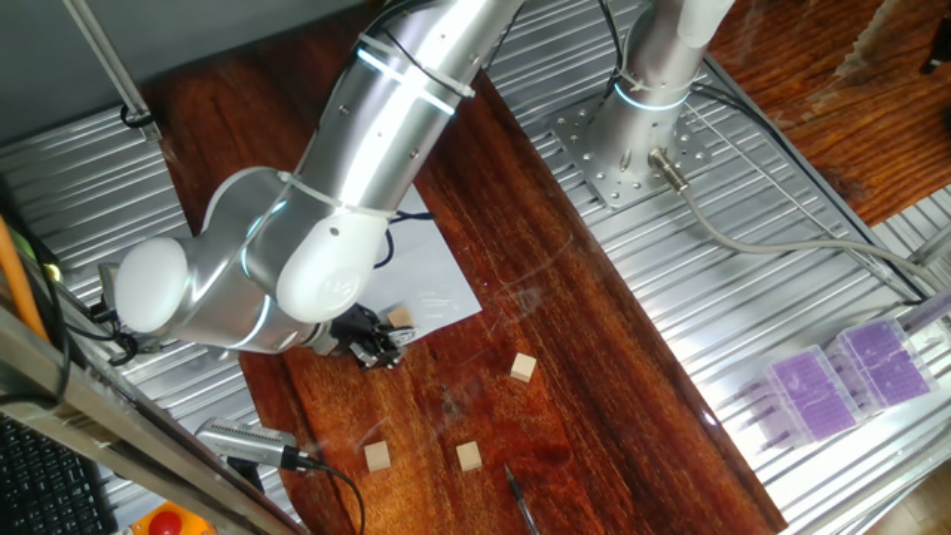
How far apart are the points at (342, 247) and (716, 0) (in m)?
0.614
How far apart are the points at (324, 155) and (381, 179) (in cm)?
5.5
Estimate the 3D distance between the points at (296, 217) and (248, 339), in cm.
20.4
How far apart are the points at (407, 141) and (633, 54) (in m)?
0.549
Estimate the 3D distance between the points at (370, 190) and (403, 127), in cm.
6.3
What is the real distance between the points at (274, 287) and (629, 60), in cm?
67.1
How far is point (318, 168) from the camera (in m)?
0.613
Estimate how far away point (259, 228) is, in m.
0.635
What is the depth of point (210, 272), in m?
0.649
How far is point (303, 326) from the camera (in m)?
0.801
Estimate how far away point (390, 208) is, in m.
0.633
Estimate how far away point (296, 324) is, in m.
0.791
